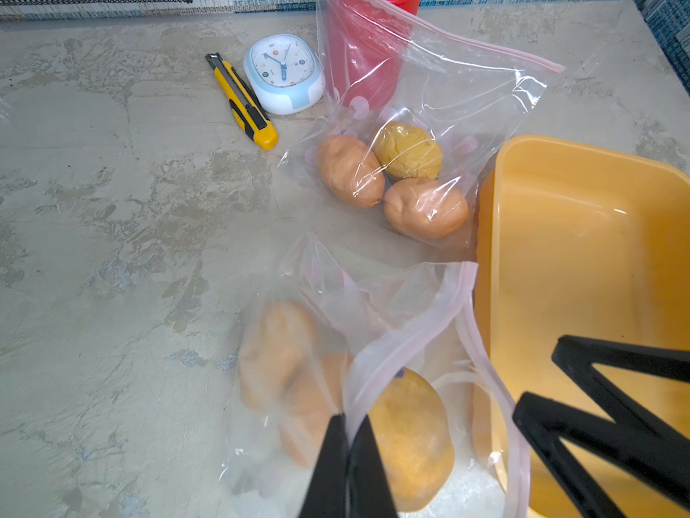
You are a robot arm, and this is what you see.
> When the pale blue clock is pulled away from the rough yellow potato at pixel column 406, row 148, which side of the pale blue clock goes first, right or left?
left
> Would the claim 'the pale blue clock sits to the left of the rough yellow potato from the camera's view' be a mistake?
no
